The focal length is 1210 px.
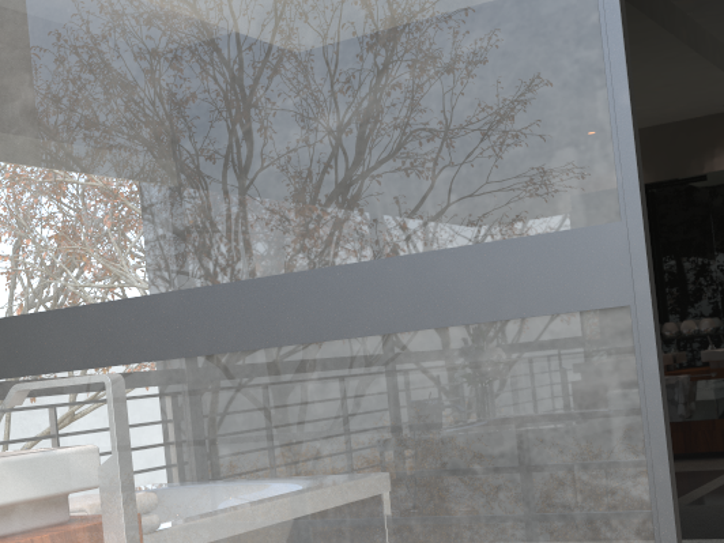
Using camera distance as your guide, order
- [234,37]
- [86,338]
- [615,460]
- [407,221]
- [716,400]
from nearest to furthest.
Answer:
[86,338] < [615,460] < [407,221] < [234,37] < [716,400]

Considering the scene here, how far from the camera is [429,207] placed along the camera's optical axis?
2.55m

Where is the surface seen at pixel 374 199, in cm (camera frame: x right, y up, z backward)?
(3, 15, -261)

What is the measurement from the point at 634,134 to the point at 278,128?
184cm

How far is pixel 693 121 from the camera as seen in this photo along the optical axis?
583 centimetres

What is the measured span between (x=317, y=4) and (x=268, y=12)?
150mm

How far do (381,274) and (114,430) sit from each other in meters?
1.61

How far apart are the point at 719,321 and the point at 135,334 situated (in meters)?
4.52

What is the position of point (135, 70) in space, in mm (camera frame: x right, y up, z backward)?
(-704, 623, -3761)

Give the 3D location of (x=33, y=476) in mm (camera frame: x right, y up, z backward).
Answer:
(-782, -488, -2814)

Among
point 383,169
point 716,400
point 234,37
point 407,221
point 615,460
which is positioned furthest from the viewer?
point 716,400

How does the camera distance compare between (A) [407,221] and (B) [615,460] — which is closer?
(B) [615,460]

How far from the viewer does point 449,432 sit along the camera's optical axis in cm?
136

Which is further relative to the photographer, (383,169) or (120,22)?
(120,22)

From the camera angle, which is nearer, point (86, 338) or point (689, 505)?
point (86, 338)

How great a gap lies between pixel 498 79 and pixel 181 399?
1972mm

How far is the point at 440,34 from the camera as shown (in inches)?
144

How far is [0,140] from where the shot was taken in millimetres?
3587

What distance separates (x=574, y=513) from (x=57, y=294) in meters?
11.5

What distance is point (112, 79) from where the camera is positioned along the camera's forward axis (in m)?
3.65

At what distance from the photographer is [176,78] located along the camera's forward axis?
12.4 feet

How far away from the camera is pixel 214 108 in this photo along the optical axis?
3.49 meters

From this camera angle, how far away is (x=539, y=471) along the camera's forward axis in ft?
5.47
